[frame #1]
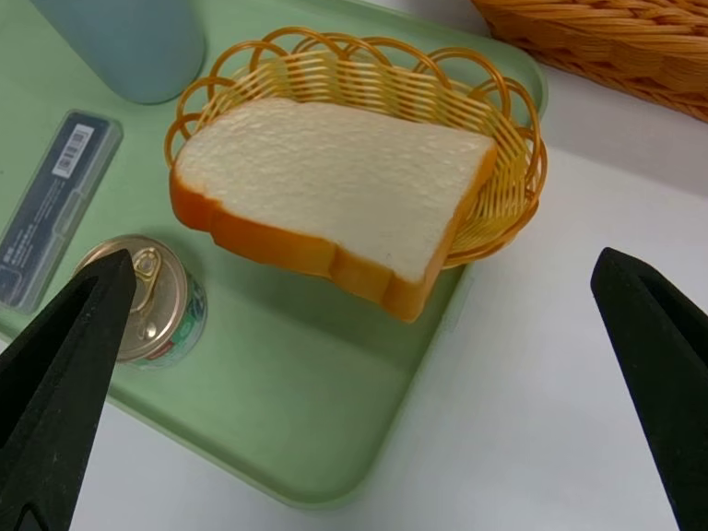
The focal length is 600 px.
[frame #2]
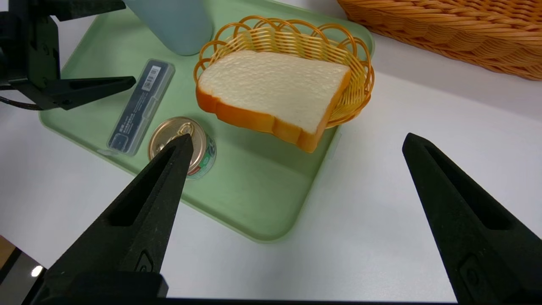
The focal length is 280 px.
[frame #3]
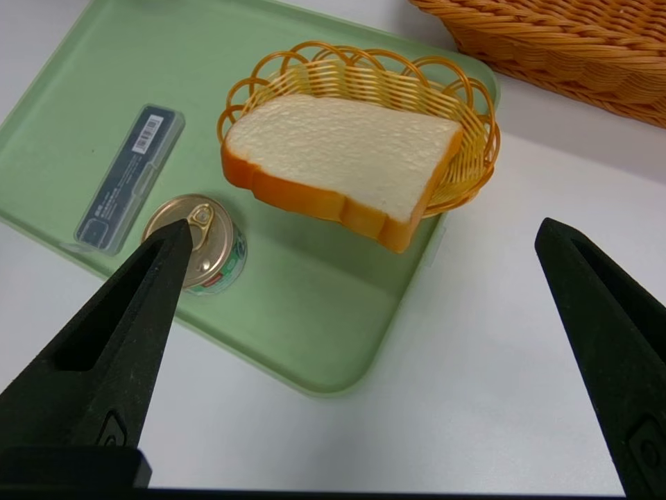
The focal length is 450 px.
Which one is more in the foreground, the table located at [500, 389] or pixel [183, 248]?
pixel [183, 248]
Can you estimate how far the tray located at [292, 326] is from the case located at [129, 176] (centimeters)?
17.5
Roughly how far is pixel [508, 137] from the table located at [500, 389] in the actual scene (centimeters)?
17.6
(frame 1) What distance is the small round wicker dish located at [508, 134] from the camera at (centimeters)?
28.9
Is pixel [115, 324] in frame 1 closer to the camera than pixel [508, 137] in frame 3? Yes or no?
yes
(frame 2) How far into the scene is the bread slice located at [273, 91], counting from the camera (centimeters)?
24.5
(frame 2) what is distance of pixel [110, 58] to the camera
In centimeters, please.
38.3
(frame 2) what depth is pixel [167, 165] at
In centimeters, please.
9.3
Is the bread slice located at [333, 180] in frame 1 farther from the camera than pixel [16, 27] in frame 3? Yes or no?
no
